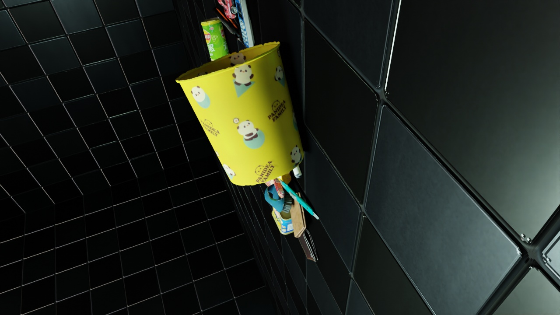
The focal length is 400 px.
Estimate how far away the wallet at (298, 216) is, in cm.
112.0
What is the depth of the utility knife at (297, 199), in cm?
104.8
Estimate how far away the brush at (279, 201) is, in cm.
116.2
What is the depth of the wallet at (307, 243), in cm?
117.6
